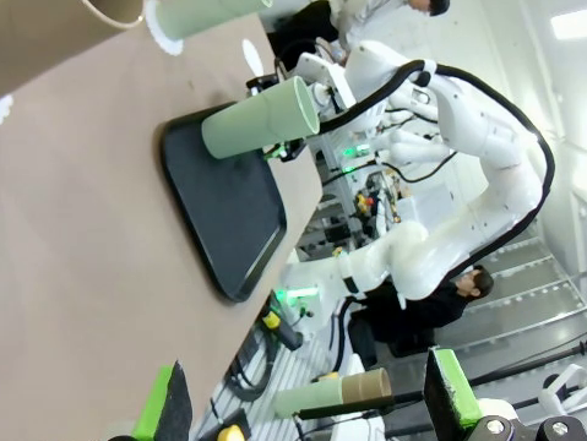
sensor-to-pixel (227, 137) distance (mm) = 624
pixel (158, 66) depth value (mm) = 571
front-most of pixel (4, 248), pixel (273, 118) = pixel (4, 248)
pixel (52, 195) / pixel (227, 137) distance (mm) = 316
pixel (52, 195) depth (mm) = 346
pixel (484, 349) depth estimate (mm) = 3836
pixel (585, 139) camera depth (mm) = 3179
